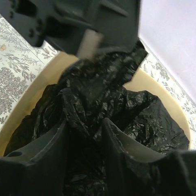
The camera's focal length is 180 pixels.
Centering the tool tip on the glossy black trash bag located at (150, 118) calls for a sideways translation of 6.8cm right.
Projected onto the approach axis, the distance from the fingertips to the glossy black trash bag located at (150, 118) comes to 2.2cm.
